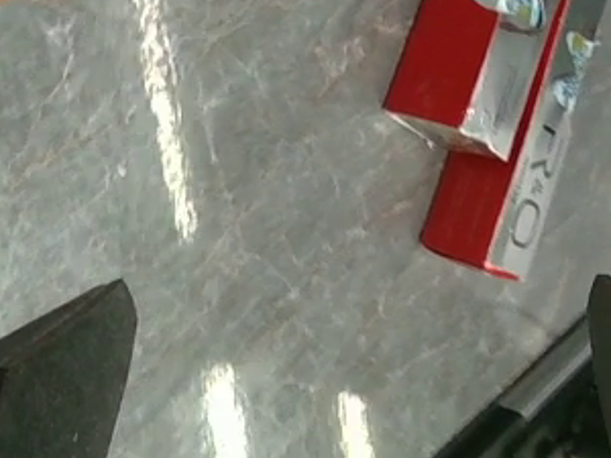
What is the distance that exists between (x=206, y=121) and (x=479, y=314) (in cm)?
24.3

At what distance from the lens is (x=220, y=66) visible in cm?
28.5

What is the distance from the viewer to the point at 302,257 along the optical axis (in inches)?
13.44

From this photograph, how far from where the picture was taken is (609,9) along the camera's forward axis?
1.622 ft

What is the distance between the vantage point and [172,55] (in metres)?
0.27

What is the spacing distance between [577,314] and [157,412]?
37.1 cm

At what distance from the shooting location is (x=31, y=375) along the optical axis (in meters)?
0.11

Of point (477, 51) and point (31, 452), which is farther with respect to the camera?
point (477, 51)

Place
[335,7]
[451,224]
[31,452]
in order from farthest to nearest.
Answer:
[451,224]
[335,7]
[31,452]

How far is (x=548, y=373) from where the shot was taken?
548 millimetres

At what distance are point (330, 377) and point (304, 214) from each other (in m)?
0.09

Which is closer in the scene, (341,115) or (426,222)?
(341,115)

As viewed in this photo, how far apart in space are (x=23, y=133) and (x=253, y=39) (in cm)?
9.2

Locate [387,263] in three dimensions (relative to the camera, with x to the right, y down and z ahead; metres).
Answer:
(0.040, 0.017, 0.388)

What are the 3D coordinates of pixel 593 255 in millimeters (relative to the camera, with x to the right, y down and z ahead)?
(211, 19, 570)

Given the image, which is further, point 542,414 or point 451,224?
point 542,414

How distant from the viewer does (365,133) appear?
1.149 ft

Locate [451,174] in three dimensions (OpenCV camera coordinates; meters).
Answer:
(0.073, -0.028, 0.395)

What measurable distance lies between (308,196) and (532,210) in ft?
0.41

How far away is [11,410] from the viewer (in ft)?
0.34

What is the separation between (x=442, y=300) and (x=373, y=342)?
0.06 metres

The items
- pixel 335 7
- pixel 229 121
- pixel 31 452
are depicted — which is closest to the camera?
pixel 31 452

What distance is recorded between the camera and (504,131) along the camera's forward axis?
355 mm
